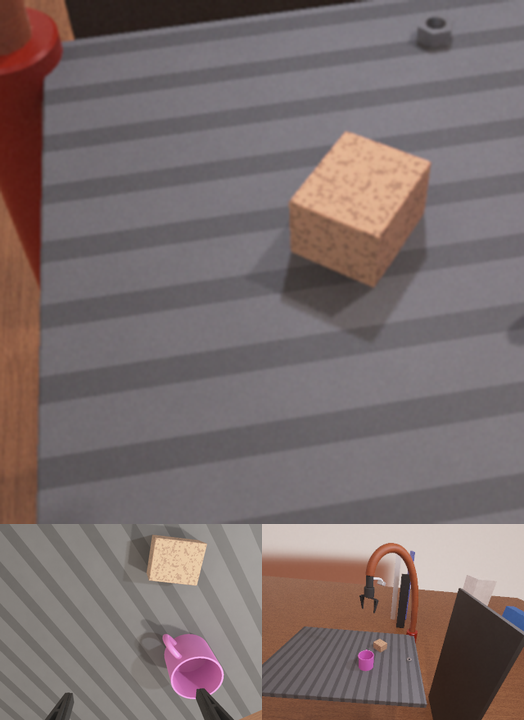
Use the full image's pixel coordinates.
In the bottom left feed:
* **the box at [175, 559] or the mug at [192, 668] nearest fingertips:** The box.
